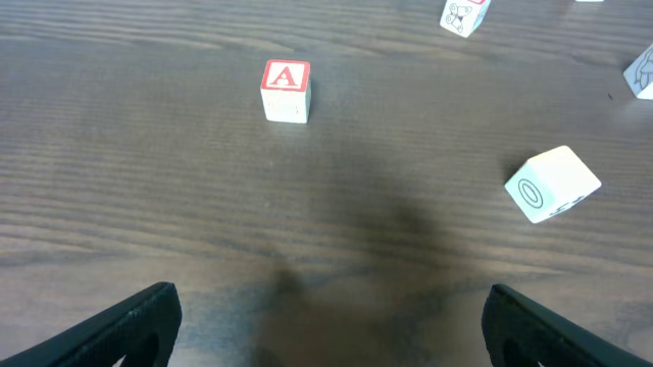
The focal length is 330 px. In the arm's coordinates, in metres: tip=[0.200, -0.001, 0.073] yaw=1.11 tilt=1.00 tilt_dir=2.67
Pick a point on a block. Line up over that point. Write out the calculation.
Block: pixel (554, 181)
Spot straight below the gripper: (322, 337)
Gap right in the image ≈ 0.127 m
Gap up in the image ≈ 0.077 m
Image right, in the arm's axes = (cos(yaw), sin(yaw)) = (cos(1.11), sin(1.11)) = (0.445, 0.896)
Image up, in the arm's axes = (-sin(yaw), cos(yaw)) = (-0.896, 0.445)
Move = gap right * image right + gap up * image up = 0.127 * (0.445, 0.896) + 0.077 * (-0.896, 0.445) = (-0.012, 0.148) m
New position = tip + move = (0.200, -0.001) + (-0.012, 0.148) = (0.188, 0.147) m
Length of the move = sqrt((-0.012)^2 + 0.148^2) = 0.148 m
Lined up before moving (within 0.02 m)? 0.148 >= 0.02, so no
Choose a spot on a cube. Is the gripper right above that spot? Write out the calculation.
Cube: pixel (463, 14)
Spot straight below the gripper: (322, 337)
Gap right in the image ≈ 0.116 m
Gap up in the image ≈ 0.250 m
Image right, in the arm's axes = (cos(yaw), sin(yaw)) = (cos(1.11), sin(1.11)) = (0.445, 0.896)
Image up, in the arm's axes = (-sin(yaw), cos(yaw)) = (-0.896, 0.445)
Move = gap right * image right + gap up * image up = 0.116 * (0.445, 0.896) + 0.250 * (-0.896, 0.445) = (-0.172, 0.215) m
New position = tip + move = (0.200, -0.001) + (-0.172, 0.215) = (0.028, 0.214) m
Length of the move = sqrt((-0.172)^2 + 0.215^2) = 0.275 m
Lined up (within 0.02 m)? 0.275 >= 0.02, so no
